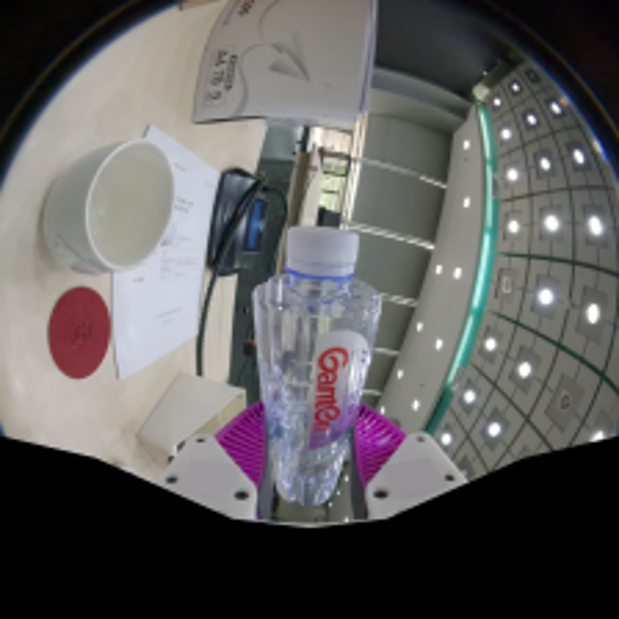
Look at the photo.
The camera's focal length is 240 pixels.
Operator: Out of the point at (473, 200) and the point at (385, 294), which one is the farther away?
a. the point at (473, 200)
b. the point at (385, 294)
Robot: b. the point at (385, 294)
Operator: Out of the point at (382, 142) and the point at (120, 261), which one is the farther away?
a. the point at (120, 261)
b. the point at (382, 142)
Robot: b. the point at (382, 142)
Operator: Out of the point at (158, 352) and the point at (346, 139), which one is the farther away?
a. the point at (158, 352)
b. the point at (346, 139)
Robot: b. the point at (346, 139)
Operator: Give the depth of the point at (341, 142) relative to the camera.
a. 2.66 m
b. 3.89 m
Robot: b. 3.89 m
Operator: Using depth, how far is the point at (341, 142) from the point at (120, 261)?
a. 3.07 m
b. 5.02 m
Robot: b. 5.02 m
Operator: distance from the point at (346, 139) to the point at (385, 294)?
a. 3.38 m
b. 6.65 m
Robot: a. 3.38 m
